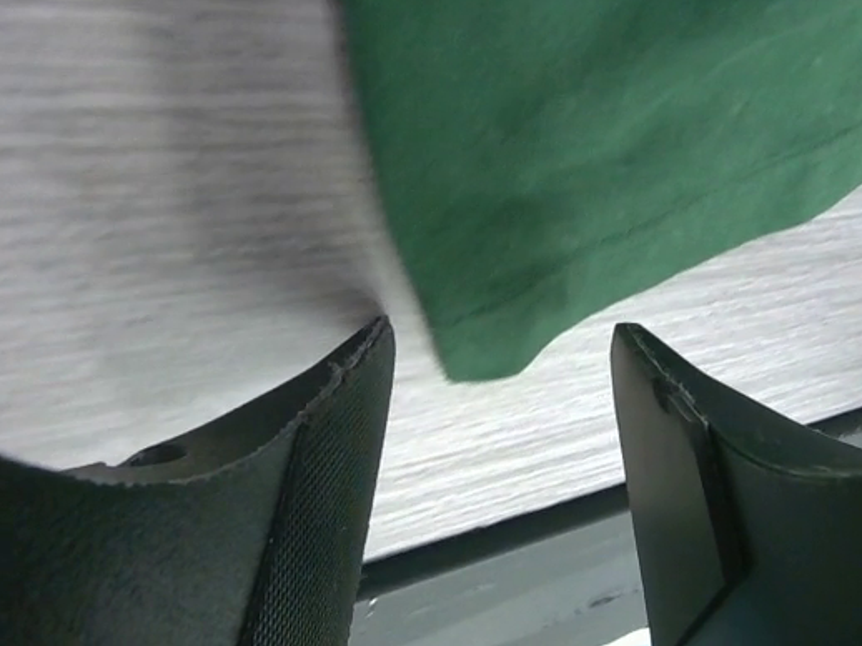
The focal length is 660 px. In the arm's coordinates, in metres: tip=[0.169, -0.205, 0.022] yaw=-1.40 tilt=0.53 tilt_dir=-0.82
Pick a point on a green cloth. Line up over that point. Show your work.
Green cloth: at (631, 57)
Spot straight below the gripper: (485, 303)
Error right in the image ~ 0.033 m
Error up in the image ~ 0.056 m
Image right, in the arm's axes = (cos(yaw), sin(yaw)) = (cos(-1.40), sin(-1.40)) = (0.170, -0.985)
Image up, in the arm's axes = (-sin(yaw), cos(yaw)) = (0.985, 0.170)
Move = error right * image right + error up * image up = 0.033 * (0.170, -0.985) + 0.056 * (0.985, 0.170) = (0.061, -0.023) m
Goal = tip + move = (0.169, -0.205) + (0.061, -0.023) = (0.230, -0.228) m
Length of the move = sqrt(0.061**2 + (-0.023)**2) = 0.065 m
Lined up to begin with (within 0.02 m)? 0.065 >= 0.02, so no
